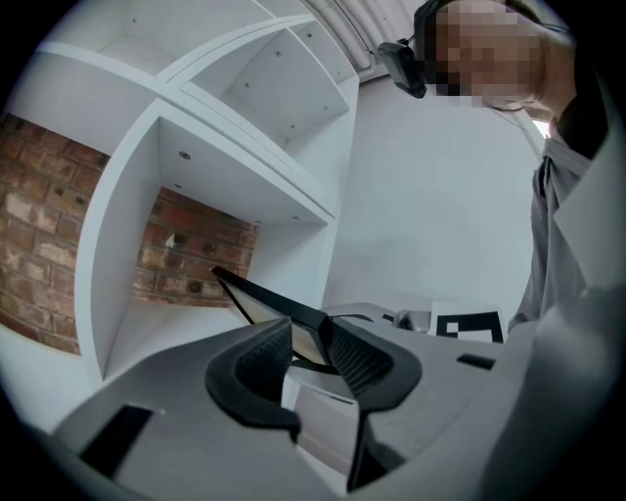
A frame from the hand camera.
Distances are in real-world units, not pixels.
measured distance the spot at (397, 180) to the spot at (189, 279):
814mm
line length the spot at (400, 218) to the white shelf located at (248, 186):
529mm
